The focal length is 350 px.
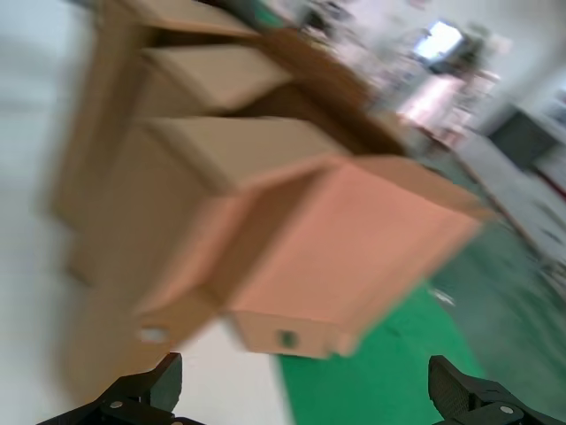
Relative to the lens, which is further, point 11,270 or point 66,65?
point 66,65

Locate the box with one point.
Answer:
[265,222]

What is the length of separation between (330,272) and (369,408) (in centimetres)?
21.6

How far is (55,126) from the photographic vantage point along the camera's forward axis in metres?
0.430

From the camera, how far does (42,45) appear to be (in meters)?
0.510

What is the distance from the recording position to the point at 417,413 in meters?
0.528

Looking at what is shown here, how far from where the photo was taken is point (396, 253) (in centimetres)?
40.7

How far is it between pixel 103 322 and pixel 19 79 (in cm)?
38.6

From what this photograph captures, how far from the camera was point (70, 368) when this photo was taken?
272 mm

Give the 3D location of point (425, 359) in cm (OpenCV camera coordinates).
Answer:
(26.4, 27.0, 64.4)

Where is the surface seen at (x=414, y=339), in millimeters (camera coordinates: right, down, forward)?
(249, 240, 663)

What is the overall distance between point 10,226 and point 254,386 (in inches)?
11.46

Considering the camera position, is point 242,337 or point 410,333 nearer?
point 242,337

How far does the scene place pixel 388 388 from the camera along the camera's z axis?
522 millimetres

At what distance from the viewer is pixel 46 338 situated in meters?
0.282

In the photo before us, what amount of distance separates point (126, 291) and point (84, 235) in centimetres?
10.4

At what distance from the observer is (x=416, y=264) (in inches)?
17.10

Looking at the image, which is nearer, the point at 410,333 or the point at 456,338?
the point at 410,333
